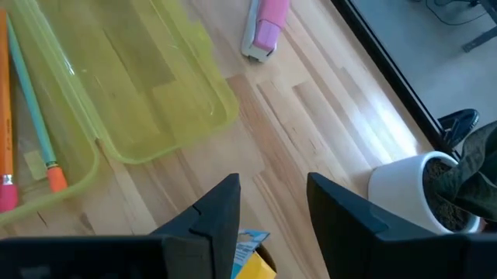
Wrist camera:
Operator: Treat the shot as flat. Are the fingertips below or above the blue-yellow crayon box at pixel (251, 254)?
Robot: In the shot, the fingertips are above the blue-yellow crayon box at pixel (251, 254).
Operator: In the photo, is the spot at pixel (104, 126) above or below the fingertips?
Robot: The spot at pixel (104, 126) appears above the fingertips in the photo.
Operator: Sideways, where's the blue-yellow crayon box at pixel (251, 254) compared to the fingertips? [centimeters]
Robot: 1.2cm left.
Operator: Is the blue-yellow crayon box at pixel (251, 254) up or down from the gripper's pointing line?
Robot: It's down in the gripper's frame.
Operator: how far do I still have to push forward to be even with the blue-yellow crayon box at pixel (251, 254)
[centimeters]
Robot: Close to 4.5cm.
